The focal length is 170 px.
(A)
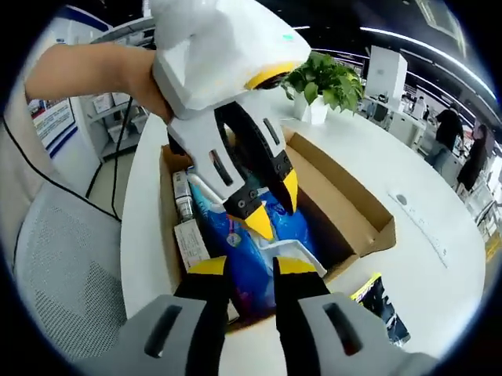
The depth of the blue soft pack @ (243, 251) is 5.6in.
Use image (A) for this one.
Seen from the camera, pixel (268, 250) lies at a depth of 5.5in.
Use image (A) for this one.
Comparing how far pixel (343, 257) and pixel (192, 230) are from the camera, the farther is pixel (192, 230).
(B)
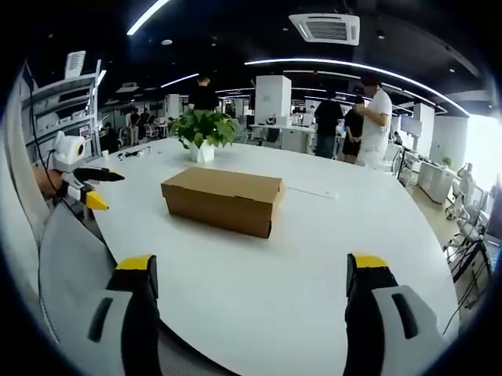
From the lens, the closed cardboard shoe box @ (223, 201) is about 14.0in away.
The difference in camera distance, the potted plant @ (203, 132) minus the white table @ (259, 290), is 21.5in.
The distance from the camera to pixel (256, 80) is 201.9in.
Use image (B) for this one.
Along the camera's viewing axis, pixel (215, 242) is 13.6in out.
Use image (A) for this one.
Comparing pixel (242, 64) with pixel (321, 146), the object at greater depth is pixel (321, 146).
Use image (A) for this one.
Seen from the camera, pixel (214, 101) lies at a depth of 2.9in.
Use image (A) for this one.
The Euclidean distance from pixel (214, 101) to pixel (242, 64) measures 1.1in.
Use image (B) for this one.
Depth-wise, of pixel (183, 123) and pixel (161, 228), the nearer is pixel (161, 228).
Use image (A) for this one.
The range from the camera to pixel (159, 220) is 9.8in.
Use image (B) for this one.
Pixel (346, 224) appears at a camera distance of 15.9in.
